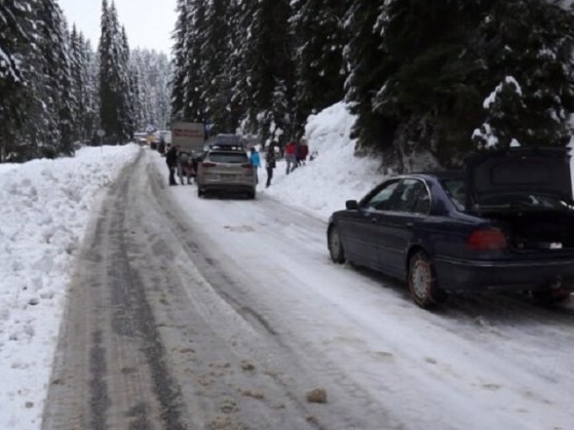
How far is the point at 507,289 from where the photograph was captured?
259 inches

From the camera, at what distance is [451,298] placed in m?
7.82

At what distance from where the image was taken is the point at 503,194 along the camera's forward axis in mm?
6946

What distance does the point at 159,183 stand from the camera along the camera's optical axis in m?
27.2

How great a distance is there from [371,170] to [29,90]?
21.4m

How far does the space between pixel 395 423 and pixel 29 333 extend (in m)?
3.82

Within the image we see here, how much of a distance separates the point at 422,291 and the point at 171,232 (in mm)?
7311

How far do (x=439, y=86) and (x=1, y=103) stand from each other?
18402mm

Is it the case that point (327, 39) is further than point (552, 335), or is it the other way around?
point (327, 39)

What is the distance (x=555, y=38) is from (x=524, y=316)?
9.58m

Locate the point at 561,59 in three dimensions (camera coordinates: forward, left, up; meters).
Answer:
(14.05, -6.33, 3.61)

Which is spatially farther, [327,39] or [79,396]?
[327,39]

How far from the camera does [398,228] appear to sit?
7923mm

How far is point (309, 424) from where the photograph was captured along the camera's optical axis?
4.34m

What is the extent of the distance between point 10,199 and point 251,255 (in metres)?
6.65

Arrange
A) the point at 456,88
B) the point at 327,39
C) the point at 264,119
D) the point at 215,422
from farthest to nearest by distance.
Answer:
the point at 264,119 > the point at 327,39 > the point at 456,88 > the point at 215,422

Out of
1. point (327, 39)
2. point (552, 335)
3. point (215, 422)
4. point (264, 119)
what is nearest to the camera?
point (215, 422)

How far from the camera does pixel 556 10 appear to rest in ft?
46.5

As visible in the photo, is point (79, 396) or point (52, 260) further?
point (52, 260)

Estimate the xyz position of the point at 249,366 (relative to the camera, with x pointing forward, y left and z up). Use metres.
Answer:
(5.47, 0.33, -1.33)

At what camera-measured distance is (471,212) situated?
6783 mm

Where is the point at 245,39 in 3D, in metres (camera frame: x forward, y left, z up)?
(38.03, 2.48, 10.70)

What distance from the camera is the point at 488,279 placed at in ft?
21.2
